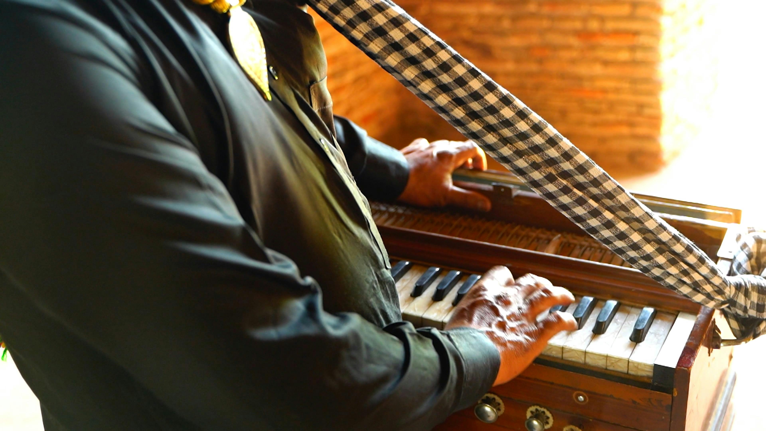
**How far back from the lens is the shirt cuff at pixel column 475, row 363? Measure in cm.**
Around 90 cm.

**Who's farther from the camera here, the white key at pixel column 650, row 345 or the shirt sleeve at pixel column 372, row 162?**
The farther one is the shirt sleeve.

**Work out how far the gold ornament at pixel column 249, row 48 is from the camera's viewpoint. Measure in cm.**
Roughly 85 cm.

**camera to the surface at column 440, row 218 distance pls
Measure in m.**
It's about 1.31 m away.

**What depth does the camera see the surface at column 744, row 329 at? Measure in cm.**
Looks like 109 cm.

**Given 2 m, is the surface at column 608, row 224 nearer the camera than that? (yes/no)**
Yes.

